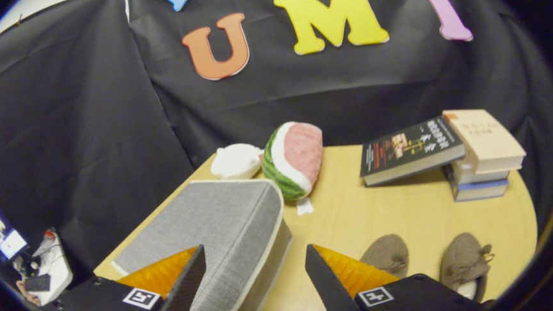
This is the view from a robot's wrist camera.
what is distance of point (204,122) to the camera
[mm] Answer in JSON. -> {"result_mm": 939}
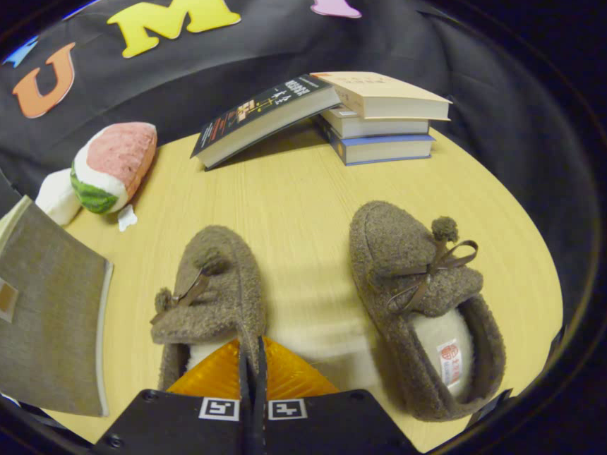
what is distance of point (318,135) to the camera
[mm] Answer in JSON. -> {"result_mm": 424}
